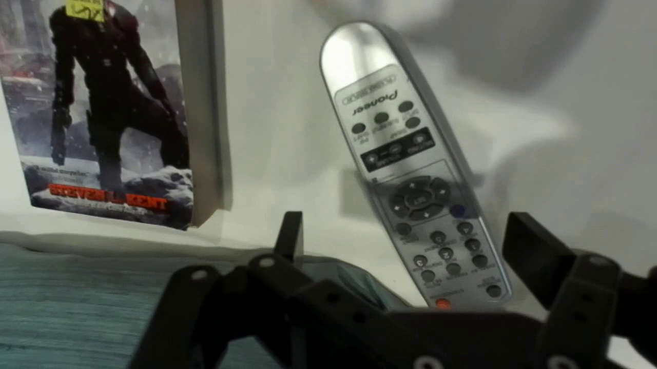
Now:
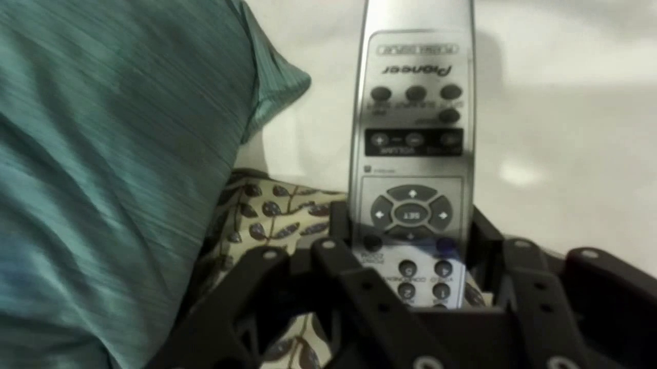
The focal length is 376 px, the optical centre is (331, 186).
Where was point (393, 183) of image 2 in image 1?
moved
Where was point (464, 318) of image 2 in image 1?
on the gripper
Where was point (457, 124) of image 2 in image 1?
moved
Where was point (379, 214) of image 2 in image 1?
moved
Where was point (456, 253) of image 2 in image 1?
moved
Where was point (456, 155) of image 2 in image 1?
moved
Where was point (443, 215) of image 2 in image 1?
moved
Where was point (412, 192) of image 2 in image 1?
moved
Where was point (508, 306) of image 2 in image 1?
on the gripper
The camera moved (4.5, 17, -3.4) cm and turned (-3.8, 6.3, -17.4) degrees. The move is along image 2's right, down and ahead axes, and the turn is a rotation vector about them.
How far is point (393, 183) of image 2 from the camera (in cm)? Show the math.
In image 1: it moved, so can't triangulate
Depth: about 13.5 cm
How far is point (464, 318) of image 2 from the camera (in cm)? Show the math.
In image 1: it moves with the camera, so can't triangulate
Depth: about 9.3 cm
